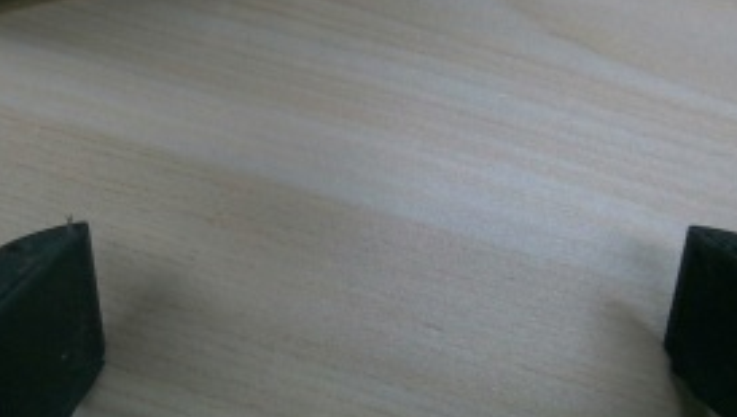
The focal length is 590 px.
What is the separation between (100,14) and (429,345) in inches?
3.97

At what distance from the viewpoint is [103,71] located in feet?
0.394

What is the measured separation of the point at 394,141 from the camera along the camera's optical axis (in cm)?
11.6

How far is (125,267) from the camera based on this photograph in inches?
3.99

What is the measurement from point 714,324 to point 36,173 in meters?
0.115

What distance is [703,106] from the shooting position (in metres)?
0.124

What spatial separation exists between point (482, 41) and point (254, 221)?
0.210ft

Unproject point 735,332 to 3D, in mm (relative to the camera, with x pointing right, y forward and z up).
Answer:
(46, 76, -15)

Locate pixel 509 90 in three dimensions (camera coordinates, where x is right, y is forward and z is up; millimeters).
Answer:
(29, 123, 25)

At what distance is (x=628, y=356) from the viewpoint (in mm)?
100

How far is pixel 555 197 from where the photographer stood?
112mm

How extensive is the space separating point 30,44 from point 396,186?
0.282 feet

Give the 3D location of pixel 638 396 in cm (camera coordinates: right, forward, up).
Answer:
(4.3, 9.7, -3.0)

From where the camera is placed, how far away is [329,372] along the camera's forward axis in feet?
0.314

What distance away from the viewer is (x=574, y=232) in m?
0.109

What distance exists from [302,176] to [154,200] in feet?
0.093

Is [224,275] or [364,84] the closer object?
[224,275]

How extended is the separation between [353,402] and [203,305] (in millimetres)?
30

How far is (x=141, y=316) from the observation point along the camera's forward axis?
98mm

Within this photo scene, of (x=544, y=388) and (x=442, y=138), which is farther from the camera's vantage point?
(x=442, y=138)

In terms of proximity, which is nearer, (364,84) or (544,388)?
(544,388)
